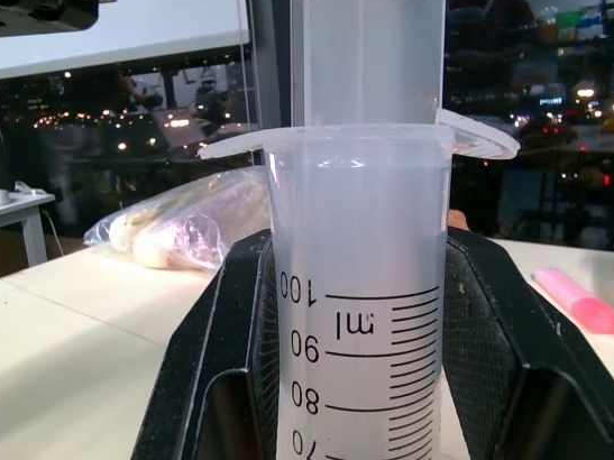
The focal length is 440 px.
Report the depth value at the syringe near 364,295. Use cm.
7.4 cm
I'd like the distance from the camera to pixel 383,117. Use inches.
3.1 in
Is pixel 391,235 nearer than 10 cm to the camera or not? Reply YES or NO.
YES
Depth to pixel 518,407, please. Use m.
0.062 m
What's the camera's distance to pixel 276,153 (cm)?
7.8 cm
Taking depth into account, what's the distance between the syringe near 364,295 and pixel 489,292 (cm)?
1.9 cm
